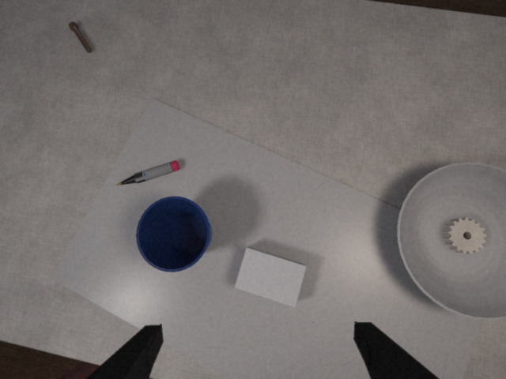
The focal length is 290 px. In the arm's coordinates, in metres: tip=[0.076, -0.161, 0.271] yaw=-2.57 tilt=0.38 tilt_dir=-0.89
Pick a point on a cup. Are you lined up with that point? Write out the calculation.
Cup: at (173, 234)
Spot straight below the gripper: (264, 274)
Gap right in the picture ≈ -0.122 m
Gap up in the picture ≈ 0.051 m
Picture right, in the arm's axes = (cos(yaw), sin(yaw)) = (cos(-2.57), sin(-2.57)) = (-0.841, -0.541)
Picture up, in the arm's axes = (-sin(yaw), cos(yaw)) = (0.541, -0.841)
Move = gap right × picture right + gap up × picture up = -0.122 × (-0.841, -0.541) + 0.051 × (0.541, -0.841) = (0.130, 0.023) m
New position = tip + move = (0.076, -0.161) + (0.130, 0.023) = (0.206, -0.138) m
Distance to move = √(0.130² + 0.023²) = 0.132 m
Lined up (within 0.02 m)? 0.132 ≥ 0.02, so no
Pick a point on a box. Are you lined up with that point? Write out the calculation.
Box: at (270, 276)
Spot straight below the gripper: (264, 274)
Gap right in the picture ≈ 0.006 m
Gap up in the picture ≈ -0.003 m
Picture right, in the arm's axes = (cos(yaw), sin(yaw)) = (cos(-2.57), sin(-2.57)) = (-0.841, -0.541)
Picture up, in the arm's axes = (-sin(yaw), cos(yaw)) = (0.541, -0.841)
Move = gap right × picture right + gap up × picture up = 0.006 × (-0.841, -0.541) + (-0.003) × (0.541, -0.841) = (-0.007, -0.001) m
New position = tip + move = (0.076, -0.161) + (-0.007, -0.001) = (0.069, -0.162) m
Distance to move = √((-0.007)² + (-0.001)²) = 0.007 m
Lined up (within 0.02 m)? 0.007 < 0.02, so yes
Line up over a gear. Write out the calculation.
Gear: at (463, 235)
Spot straight below the gripper: (264, 274)
Gap right in the picture ≈ 0.251 m
Gap up in the picture ≈ 0.042 m
Picture right, in the arm's axes = (cos(yaw), sin(yaw)) = (cos(-2.57), sin(-2.57)) = (-0.841, -0.541)
Picture up, in the arm's axes = (-sin(yaw), cos(yaw)) = (0.541, -0.841)
Move = gap right × picture right + gap up × picture up = 0.251 × (-0.841, -0.541) + 0.042 × (0.541, -0.841) = (-0.188, -0.171) m
New position = tip + move = (0.076, -0.161) + (-0.188, -0.171) = (-0.112, -0.332) m
Distance to move = √((-0.188)² + (-0.171)²) = 0.254 m
Lined up before the move (within 0.02 m)? 0.254 ≥ 0.02, so no
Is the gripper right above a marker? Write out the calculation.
Marker: at (152, 173)
Spot straight below the gripper: (264, 274)
Gap right in the picture ≈ -0.150 m
Gap up in the picture ≈ 0.132 m
Picture right, in the arm's axes = (cos(yaw), sin(yaw)) = (cos(-2.57), sin(-2.57)) = (-0.841, -0.541)
Picture up, in the arm's axes = (-sin(yaw), cos(yaw)) = (0.541, -0.841)
Move = gap right × picture right + gap up × picture up = -0.150 × (-0.841, -0.541) + 0.132 × (0.541, -0.841) = (0.198, -0.030) m
New position = tip + move = (0.076, -0.161) + (0.198, -0.030) = (0.274, -0.191) m
Distance to move = √(0.198² + (-0.030)²) = 0.200 m
Lined up (within 0.02 m)? 0.200 ≥ 0.02, so no
